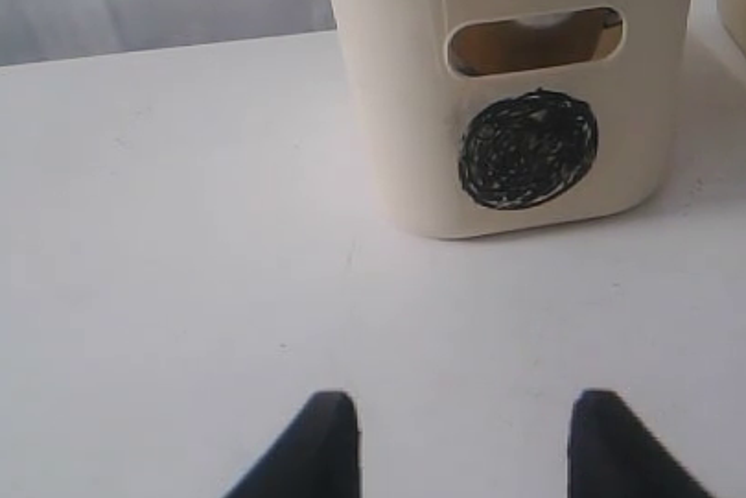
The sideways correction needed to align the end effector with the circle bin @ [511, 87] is 2.8 centimetres to the right.
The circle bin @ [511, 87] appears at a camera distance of 44.3 centimetres.
